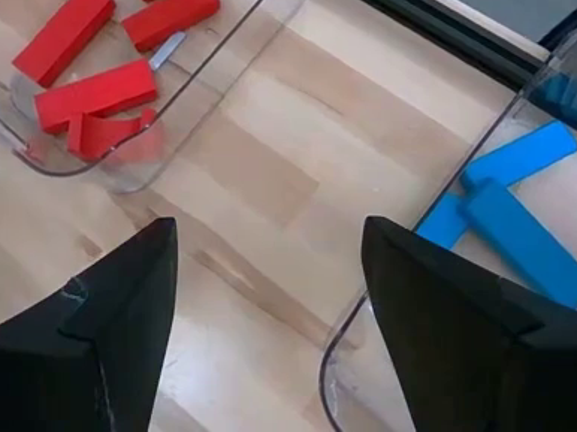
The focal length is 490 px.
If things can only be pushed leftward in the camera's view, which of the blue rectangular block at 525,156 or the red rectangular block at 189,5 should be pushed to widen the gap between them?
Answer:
the red rectangular block
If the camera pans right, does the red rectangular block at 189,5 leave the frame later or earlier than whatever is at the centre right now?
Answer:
earlier
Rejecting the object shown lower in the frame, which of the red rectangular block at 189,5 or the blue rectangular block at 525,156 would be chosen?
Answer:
the red rectangular block
